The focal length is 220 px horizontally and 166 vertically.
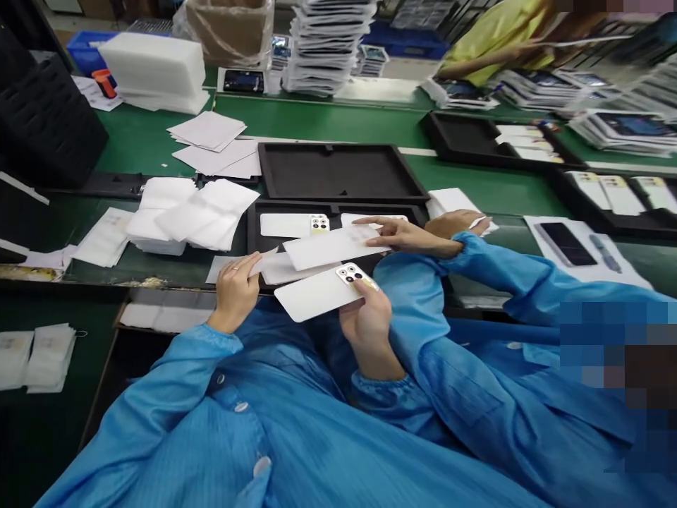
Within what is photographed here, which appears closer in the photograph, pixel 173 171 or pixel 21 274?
pixel 21 274

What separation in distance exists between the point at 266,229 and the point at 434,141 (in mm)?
776

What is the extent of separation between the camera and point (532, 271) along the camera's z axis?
0.570 metres

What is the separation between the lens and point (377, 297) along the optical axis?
395 millimetres

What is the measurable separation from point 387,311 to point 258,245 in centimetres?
28.2

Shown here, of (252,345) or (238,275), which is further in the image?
(252,345)

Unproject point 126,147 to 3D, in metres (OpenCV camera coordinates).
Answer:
(-0.563, -0.415, 0.455)

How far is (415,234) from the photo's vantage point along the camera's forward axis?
483 millimetres

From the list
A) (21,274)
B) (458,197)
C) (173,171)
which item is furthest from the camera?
(458,197)

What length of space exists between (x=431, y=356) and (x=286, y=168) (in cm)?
60.9

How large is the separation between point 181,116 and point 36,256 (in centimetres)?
71.8

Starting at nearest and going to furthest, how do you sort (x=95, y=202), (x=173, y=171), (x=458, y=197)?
(x=95, y=202) → (x=173, y=171) → (x=458, y=197)

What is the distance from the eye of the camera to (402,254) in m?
0.565

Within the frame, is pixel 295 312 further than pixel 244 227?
No

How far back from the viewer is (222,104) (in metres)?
0.798

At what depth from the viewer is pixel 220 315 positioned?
342 mm

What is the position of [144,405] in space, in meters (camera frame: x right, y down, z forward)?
(-0.237, 0.272, 0.218)

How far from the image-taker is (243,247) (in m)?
0.471

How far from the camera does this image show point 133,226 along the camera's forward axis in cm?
29.3

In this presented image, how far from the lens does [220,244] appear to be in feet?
1.132

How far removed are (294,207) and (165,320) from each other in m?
0.558

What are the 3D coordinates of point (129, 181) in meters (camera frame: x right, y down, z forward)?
(-0.501, -0.256, 0.413)

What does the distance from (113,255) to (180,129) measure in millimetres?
571
